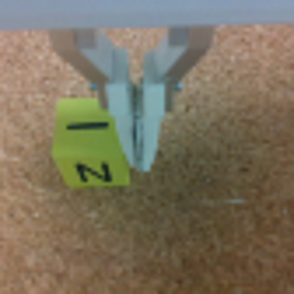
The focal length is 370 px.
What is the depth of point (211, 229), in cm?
18.8
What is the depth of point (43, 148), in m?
0.21
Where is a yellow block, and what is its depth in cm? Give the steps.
Location: (85, 152)
Opposite edges: (54, 143), (117, 143)
Apparent size = 117 - 54 = 63 px
True size ≈ 2.9 cm
Depth = focal length × true size / apparent size = 370 × 2.9 / 63 = 17.0 cm
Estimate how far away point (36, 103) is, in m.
0.23
